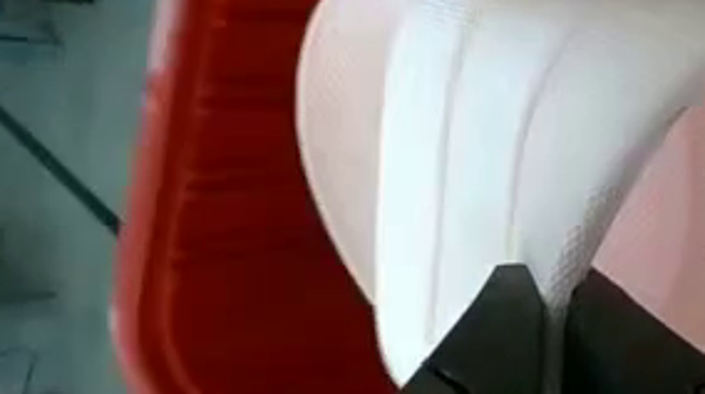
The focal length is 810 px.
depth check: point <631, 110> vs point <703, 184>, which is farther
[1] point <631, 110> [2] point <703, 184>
2
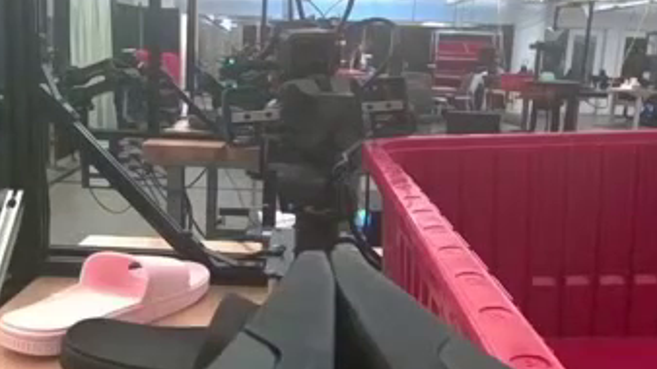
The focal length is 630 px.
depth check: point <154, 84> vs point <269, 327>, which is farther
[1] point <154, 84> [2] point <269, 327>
1
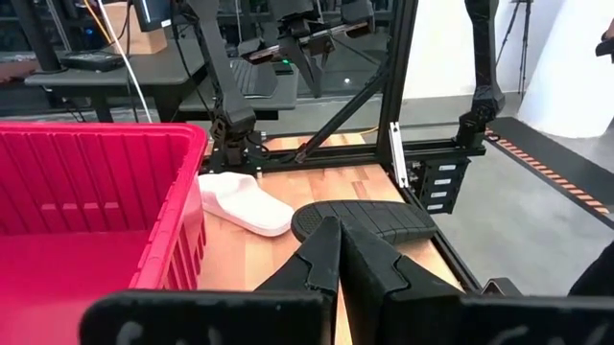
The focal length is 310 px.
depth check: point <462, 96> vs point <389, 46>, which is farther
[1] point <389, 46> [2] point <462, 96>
2
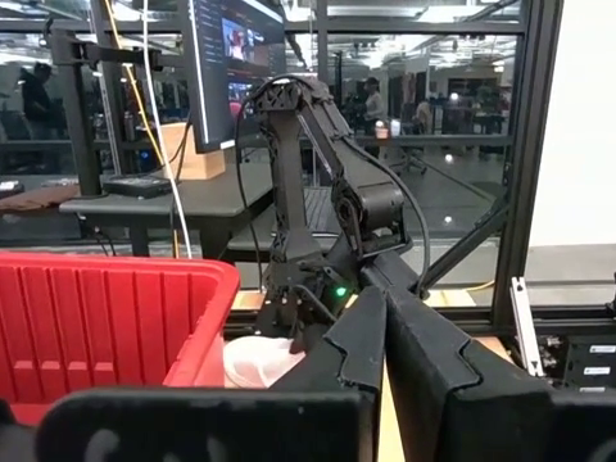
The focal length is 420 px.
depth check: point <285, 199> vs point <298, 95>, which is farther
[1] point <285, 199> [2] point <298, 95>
1
